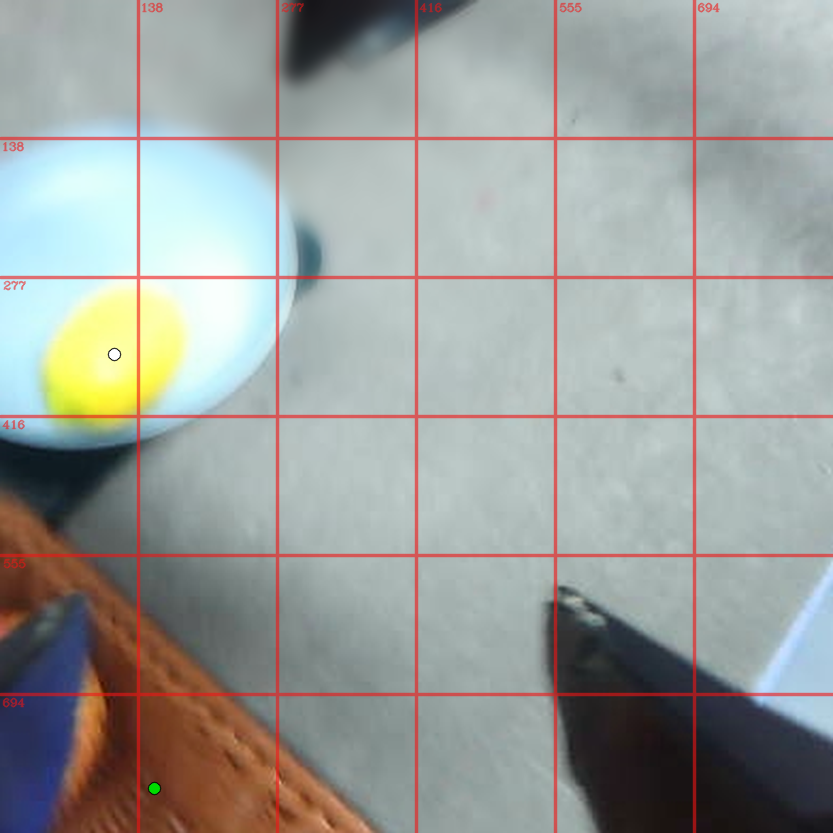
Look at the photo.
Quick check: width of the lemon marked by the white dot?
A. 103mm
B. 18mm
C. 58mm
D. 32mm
C
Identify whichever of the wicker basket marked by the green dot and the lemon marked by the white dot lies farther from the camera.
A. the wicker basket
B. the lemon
B
